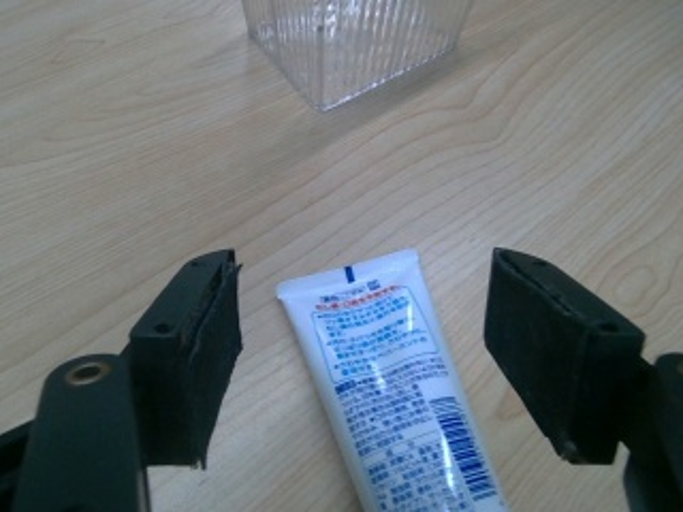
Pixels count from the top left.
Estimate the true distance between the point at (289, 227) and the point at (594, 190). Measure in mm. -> 149 mm
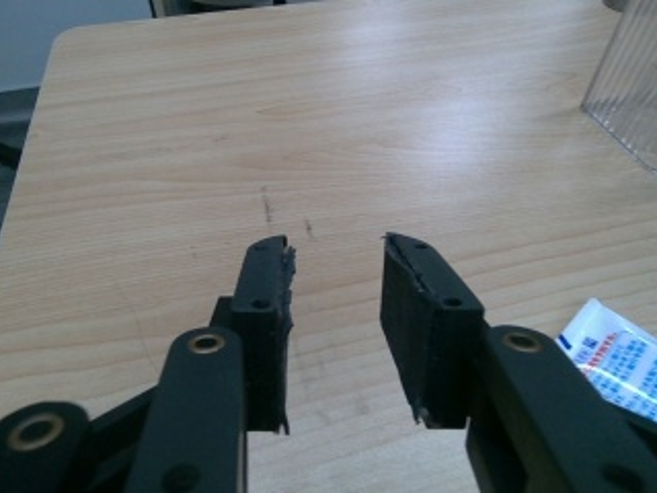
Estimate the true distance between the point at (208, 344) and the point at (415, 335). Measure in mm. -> 38 mm
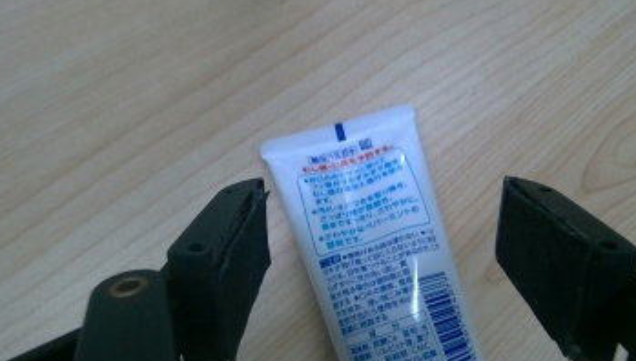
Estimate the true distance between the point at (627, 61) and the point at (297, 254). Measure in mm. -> 167 mm
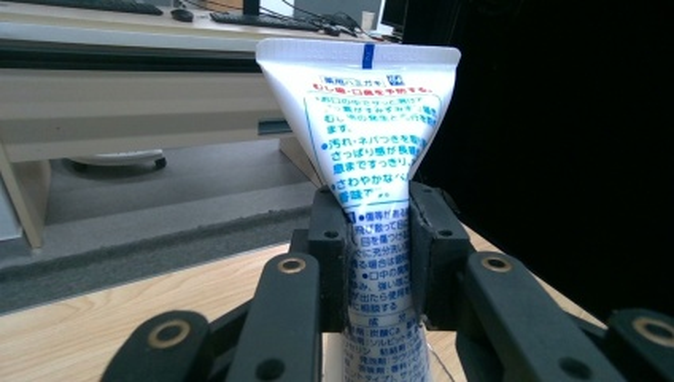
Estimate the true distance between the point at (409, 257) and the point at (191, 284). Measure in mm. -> 344 mm
